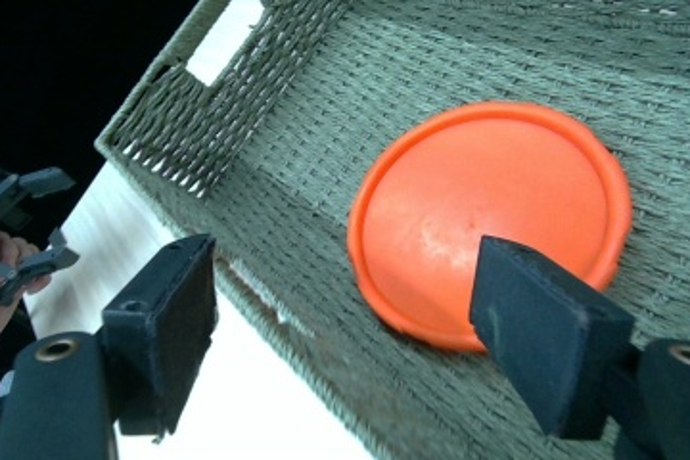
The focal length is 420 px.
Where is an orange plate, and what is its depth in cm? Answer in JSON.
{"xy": [501, 169], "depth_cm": 24.2}
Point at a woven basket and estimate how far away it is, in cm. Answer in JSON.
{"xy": [267, 140], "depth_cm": 38.0}
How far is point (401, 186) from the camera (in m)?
0.272
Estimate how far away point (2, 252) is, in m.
0.395
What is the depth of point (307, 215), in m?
0.326
